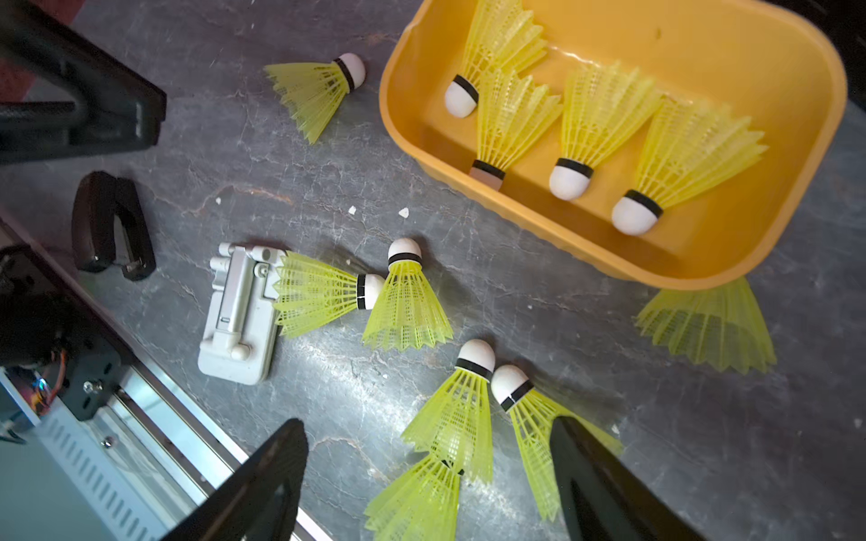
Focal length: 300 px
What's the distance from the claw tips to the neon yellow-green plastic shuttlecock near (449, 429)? Around 0.128 meters, I'd say.
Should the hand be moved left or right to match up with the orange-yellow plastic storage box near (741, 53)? Should be right.
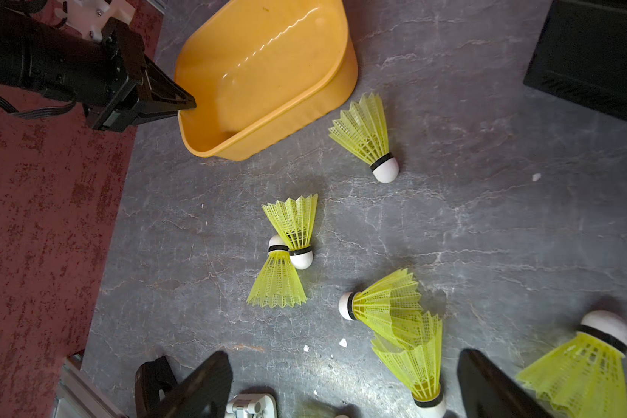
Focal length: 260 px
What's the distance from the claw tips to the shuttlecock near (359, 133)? Around 0.220 meters, I'd say.
